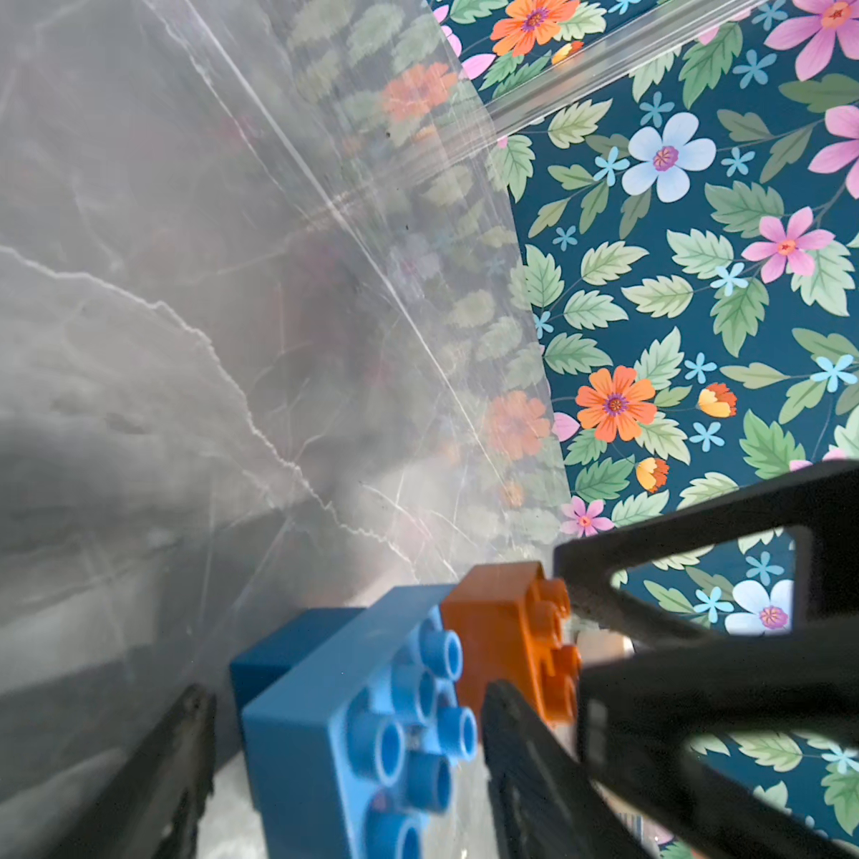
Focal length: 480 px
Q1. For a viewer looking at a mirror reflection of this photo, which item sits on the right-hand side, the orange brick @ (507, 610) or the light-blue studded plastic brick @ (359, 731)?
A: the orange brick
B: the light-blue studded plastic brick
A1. B: the light-blue studded plastic brick

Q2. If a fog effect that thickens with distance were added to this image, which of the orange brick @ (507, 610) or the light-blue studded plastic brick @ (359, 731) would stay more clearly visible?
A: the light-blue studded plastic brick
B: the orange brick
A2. A: the light-blue studded plastic brick

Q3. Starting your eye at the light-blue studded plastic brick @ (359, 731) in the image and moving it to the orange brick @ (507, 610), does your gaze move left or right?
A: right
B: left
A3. A: right

